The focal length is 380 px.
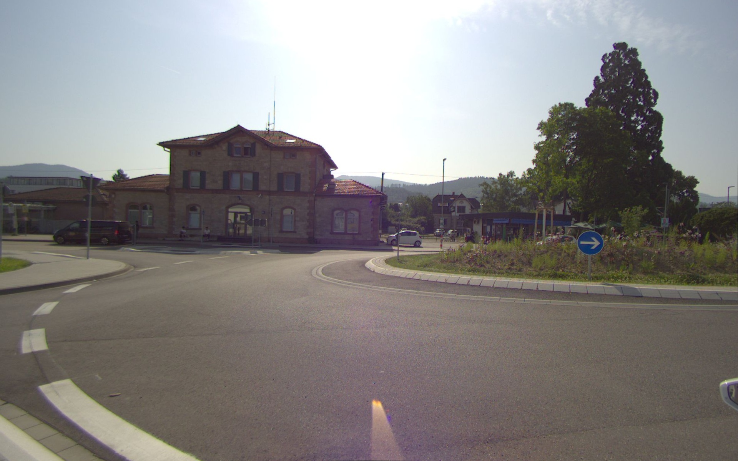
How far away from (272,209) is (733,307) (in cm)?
3276

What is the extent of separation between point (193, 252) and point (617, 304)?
22.7 meters

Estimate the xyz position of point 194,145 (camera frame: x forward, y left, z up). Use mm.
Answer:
(35488, 16620, 7904)

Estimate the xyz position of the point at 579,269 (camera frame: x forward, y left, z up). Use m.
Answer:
(11.40, -6.25, -1.06)

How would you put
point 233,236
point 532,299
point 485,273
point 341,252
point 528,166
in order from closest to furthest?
point 532,299 → point 485,273 → point 528,166 → point 341,252 → point 233,236

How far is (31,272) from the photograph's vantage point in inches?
471

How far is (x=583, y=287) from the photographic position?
8.81 meters

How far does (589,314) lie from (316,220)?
30464 mm

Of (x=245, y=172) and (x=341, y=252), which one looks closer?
(x=341, y=252)

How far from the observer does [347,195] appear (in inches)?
1394

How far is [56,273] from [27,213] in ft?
134

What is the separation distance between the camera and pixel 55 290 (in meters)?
9.74

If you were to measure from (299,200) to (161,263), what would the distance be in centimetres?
1908

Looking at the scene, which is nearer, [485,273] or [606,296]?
[606,296]

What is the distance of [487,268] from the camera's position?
12735 millimetres

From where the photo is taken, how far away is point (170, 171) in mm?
35664

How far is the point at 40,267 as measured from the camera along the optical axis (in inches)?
516

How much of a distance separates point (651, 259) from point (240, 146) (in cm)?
3274

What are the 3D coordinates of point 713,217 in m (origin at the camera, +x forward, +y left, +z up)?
(16.46, -14.84, 0.65)

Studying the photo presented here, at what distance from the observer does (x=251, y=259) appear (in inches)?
751

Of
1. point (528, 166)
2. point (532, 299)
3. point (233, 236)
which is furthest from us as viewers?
point (233, 236)

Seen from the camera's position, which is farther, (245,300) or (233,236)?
(233,236)

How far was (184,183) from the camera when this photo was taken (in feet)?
117
